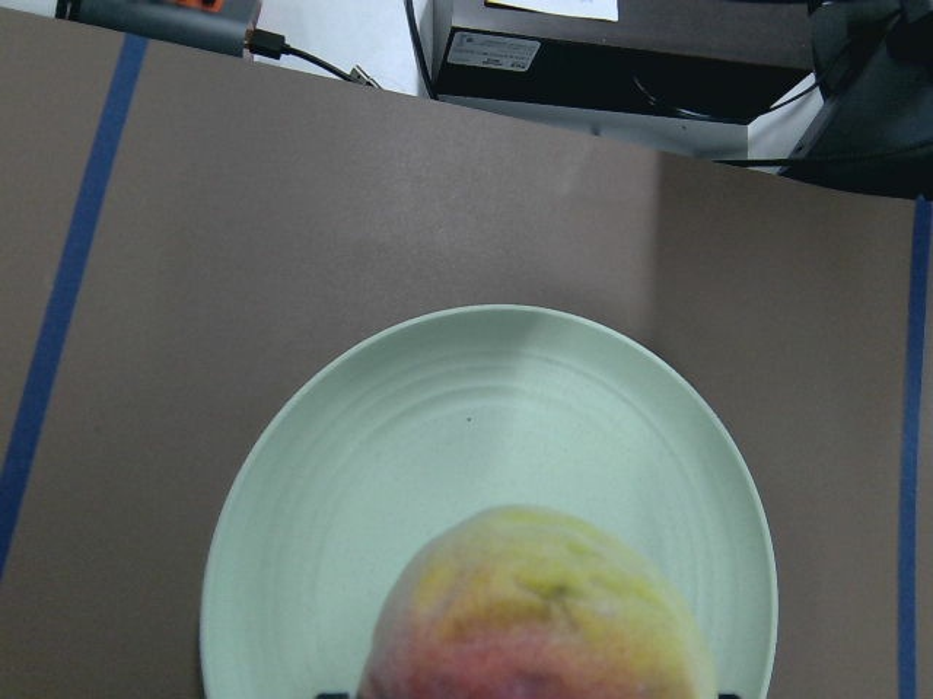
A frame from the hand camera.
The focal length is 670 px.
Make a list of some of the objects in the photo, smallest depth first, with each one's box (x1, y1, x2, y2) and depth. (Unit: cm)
light green plate: [201, 306, 777, 699], 28.9 cm
black box: [433, 0, 812, 124], 40.1 cm

